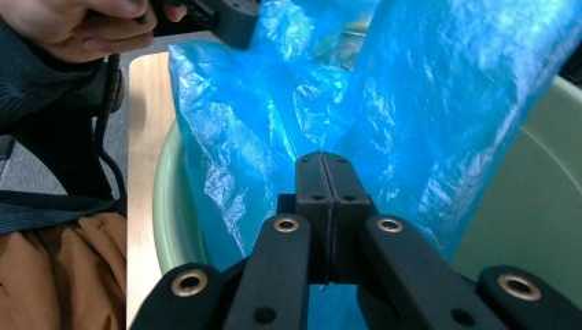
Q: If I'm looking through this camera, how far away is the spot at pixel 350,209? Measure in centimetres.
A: 7.7 centimetres, roughly.
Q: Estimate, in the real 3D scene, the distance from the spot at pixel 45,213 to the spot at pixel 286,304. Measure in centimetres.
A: About 41.4 centimetres.
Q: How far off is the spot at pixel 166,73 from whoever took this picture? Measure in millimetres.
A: Roughly 472 millimetres.
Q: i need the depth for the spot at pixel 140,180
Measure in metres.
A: It's about 0.353 metres away.
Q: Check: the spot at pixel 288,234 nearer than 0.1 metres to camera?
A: Yes.
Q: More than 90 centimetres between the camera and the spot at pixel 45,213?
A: No.
